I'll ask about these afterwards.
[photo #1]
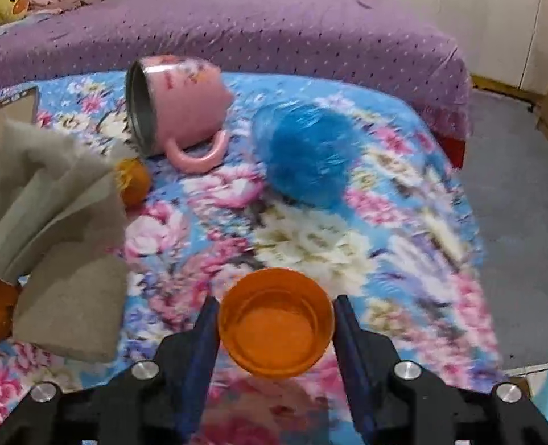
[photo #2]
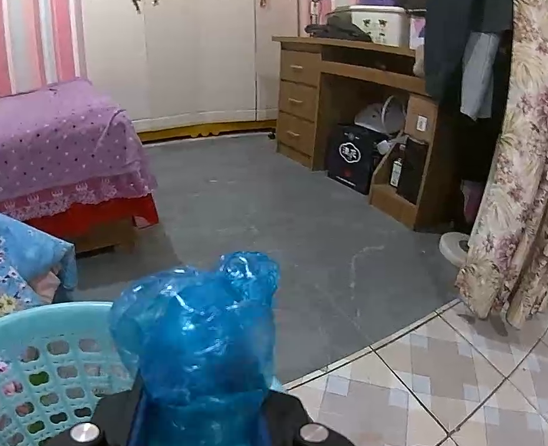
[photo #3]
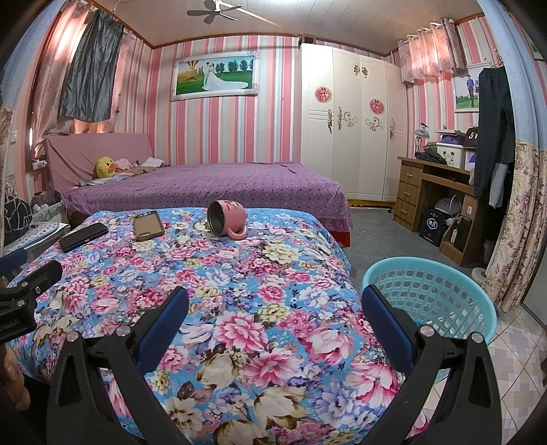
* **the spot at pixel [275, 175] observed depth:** 132.9 centimeters.
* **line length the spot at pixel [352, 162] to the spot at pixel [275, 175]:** 155.7 centimeters.
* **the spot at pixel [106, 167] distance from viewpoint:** 149.7 centimeters.
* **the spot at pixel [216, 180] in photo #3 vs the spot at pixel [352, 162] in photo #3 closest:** The spot at pixel [216, 180] in photo #3.
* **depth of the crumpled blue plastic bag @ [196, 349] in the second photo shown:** 8.2 centimeters.
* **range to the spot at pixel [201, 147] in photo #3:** 282.1 centimeters.
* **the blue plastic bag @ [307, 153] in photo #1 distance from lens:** 18.5 centimeters.
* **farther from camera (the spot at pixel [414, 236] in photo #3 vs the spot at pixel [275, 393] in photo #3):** The spot at pixel [414, 236] in photo #3.
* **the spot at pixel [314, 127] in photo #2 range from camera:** 191.5 centimeters.
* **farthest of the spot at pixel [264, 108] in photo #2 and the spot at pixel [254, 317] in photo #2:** The spot at pixel [264, 108] in photo #2.
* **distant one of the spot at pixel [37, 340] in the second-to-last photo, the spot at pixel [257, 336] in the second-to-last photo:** The spot at pixel [37, 340] in the second-to-last photo.
